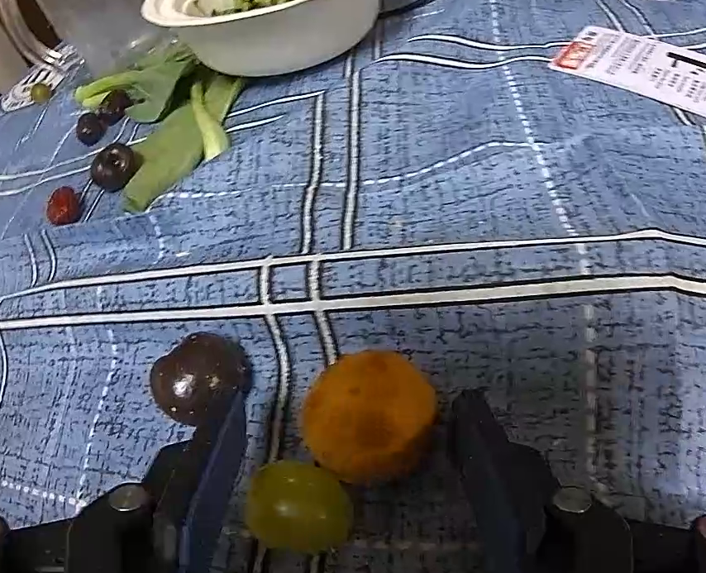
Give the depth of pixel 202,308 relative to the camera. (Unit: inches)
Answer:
It's roughly 6.1 in from the lens.
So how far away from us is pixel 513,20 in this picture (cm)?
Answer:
It's roughly 24.0 cm from the lens.
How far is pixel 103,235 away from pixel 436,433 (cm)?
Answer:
~17.2 cm
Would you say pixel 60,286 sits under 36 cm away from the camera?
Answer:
Yes
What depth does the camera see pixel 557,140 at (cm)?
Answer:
Roughly 17.3 cm.
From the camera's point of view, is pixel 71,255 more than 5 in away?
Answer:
Yes
